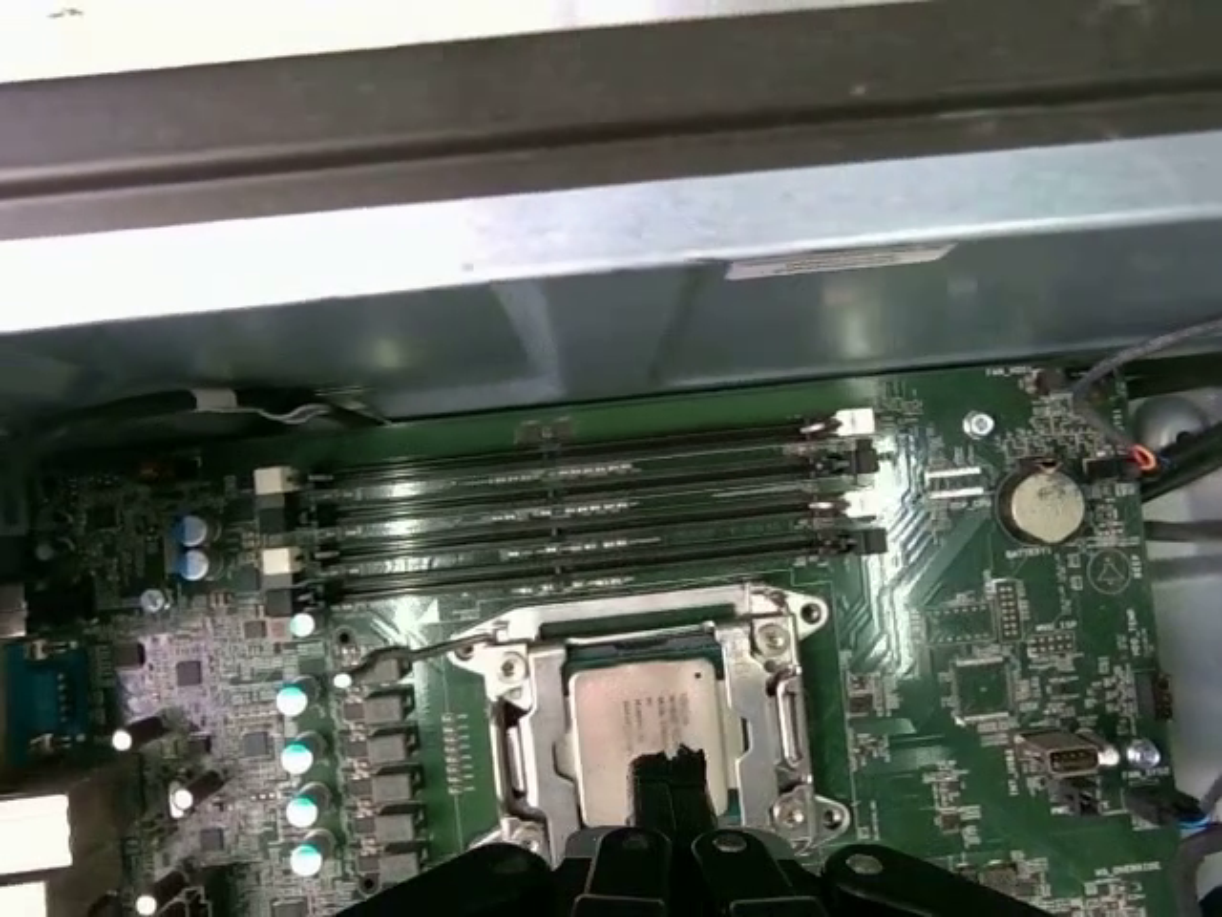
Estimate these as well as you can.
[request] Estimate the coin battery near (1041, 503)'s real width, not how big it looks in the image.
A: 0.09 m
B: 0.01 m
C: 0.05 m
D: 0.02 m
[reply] D
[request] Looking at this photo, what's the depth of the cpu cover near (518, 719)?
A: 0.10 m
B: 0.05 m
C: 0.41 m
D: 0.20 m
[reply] D
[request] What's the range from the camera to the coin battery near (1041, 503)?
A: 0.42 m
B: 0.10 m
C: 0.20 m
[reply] C
